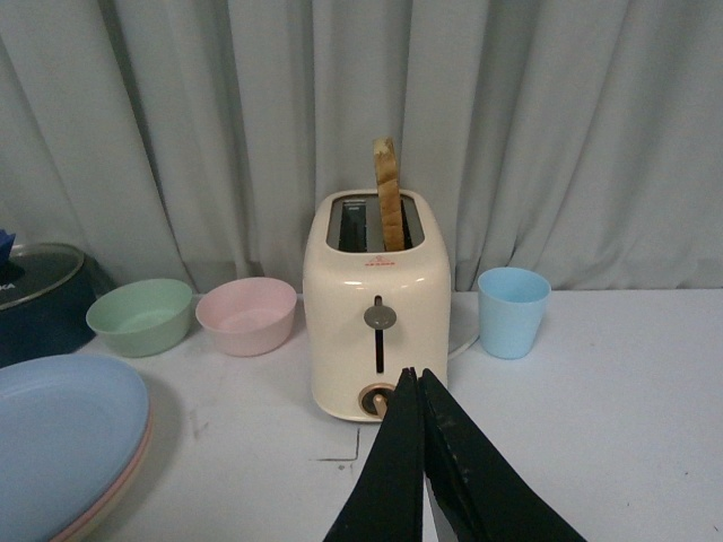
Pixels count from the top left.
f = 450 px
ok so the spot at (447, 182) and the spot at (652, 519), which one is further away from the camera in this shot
The spot at (447, 182).
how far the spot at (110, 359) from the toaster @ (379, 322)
293 millimeters.
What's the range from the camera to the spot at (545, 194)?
518 millimeters.
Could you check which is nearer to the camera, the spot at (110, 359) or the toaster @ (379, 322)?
The toaster @ (379, 322).
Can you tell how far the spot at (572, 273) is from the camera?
597 millimeters.
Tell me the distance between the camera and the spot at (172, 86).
468 millimeters.
